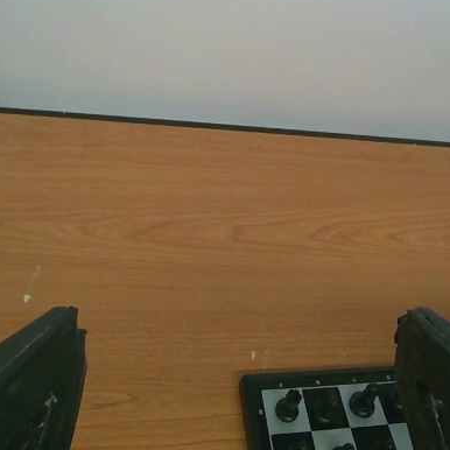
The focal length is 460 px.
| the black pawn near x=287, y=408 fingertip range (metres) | 0.293 |
